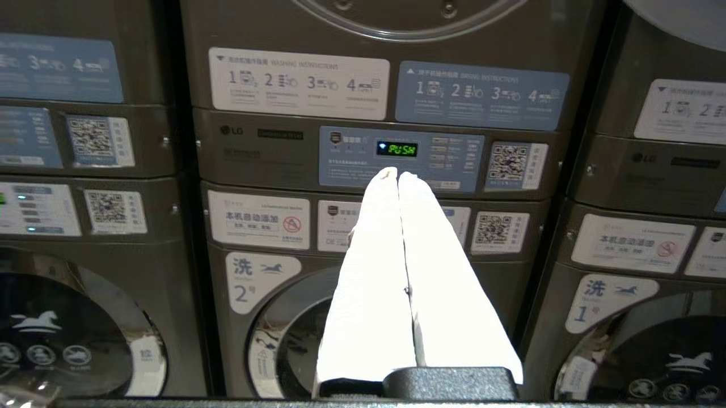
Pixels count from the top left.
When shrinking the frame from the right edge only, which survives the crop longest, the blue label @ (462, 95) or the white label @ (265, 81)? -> The white label.
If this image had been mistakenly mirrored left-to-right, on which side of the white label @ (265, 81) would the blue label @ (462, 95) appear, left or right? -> Left.
